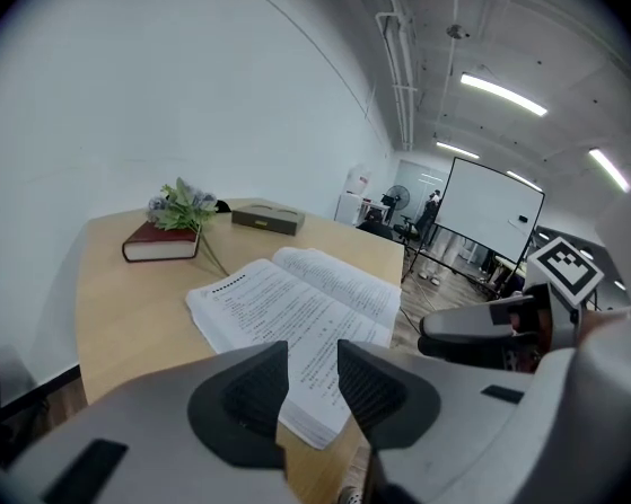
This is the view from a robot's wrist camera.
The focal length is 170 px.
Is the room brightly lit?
Yes, long ceiling lights and pale walls make the room fairly bright.
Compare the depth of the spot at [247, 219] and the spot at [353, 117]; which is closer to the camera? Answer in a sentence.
The nearer one is the spot at [247, 219].
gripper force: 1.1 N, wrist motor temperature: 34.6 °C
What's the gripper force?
The gripper force reads 1.1 N.
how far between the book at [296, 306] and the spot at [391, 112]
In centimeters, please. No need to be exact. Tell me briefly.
About 510 cm apart.
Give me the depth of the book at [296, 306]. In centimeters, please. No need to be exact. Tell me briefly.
24 cm from the camera.
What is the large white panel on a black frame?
A whiteboard
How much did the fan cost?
Can't tell from the photo.
